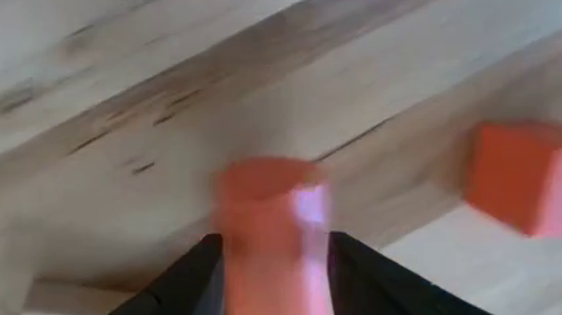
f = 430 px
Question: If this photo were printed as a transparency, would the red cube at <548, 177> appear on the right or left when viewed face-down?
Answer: left

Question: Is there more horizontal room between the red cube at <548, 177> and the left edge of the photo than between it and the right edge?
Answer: yes

